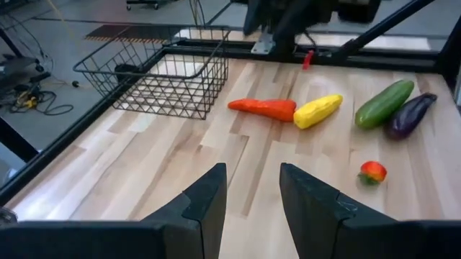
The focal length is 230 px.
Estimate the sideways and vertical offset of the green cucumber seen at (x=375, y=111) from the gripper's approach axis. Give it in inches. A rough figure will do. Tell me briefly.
Shift 9 in to the right and 2 in down.
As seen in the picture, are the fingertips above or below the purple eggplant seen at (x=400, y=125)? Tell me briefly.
The fingertips appear below the purple eggplant seen at (x=400, y=125) in the picture.
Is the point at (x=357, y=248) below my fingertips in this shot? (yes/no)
Yes.
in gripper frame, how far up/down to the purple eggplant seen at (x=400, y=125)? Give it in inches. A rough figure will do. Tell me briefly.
The gripper should go 3 in down.
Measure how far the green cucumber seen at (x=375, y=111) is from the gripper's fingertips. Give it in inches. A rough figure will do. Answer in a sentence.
The green cucumber seen at (x=375, y=111) sits 15 in from the gripper's fingertips.
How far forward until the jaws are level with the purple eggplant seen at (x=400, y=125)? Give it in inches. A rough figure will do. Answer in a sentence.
The forward offset of the purple eggplant seen at (x=400, y=125) from the gripper's fingertips along the gripper's axis is 11 in.
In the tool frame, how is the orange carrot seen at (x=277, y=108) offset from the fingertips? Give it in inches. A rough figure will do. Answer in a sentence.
Shift 3 in to the right, 2 in down and 14 in forward.
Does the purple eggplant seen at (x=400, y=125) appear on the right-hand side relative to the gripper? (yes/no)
yes
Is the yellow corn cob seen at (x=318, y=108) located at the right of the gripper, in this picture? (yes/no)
yes
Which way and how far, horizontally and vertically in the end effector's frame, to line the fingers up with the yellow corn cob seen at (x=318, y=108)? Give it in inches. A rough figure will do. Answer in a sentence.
The gripper should go 6 in to the right and 2 in down.
